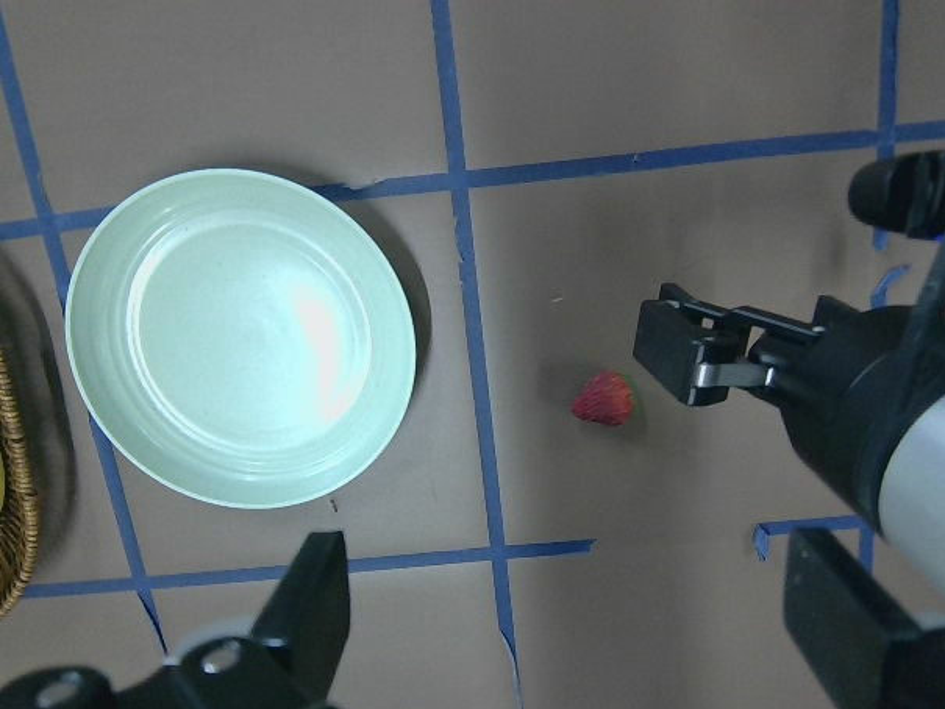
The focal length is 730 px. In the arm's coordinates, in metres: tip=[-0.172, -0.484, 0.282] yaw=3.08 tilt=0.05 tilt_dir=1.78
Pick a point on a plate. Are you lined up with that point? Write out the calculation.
Plate: at (241, 324)
Going straight down, the gripper lands at: (536, 318)
Gap right in the picture ≈ -0.172 m
Gap up in the picture ≈ 0.001 m
Picture right, in the arm's axes = (cos(yaw), sin(yaw)) = (cos(3.08), sin(3.08)) = (-0.998, 0.062)
Picture up, in the arm's axes = (-sin(yaw), cos(yaw)) = (-0.062, -0.998)
Move = gap right * picture right + gap up * picture up = -0.172 * (-0.998, 0.062) + 0.001 * (-0.062, -0.998) = (0.172, -0.012) m
New position = tip + move = (-0.172, -0.484) + (0.172, -0.012) = (0.000, -0.496) m
Distance to move = sqrt(0.172^2 + (-0.012)^2) = 0.172 m
Lined up (within 0.02 m)? 0.172 >= 0.02, so no
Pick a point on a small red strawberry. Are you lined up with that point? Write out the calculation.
Small red strawberry: at (605, 402)
Going straight down, the gripper lands at: (536, 318)
Gap right in the picture ≈ 0.040 m
Gap up in the picture ≈ -0.051 m
Picture right, in the arm's axes = (cos(yaw), sin(yaw)) = (cos(3.08), sin(3.08)) = (-0.998, 0.062)
Picture up, in the arm's axes = (-sin(yaw), cos(yaw)) = (-0.062, -0.998)
Move = gap right * picture right + gap up * picture up = 0.040 * (-0.998, 0.062) + (-0.051) * (-0.062, -0.998) = (-0.037, 0.053) m
New position = tip + move = (-0.172, -0.484) + (-0.037, 0.053) = (-0.209, -0.431) m
Distance to move = sqrt((-0.037)^2 + 0.053^2) = 0.065 m
Lined up (within 0.02 m)? 0.065 >= 0.02, so no
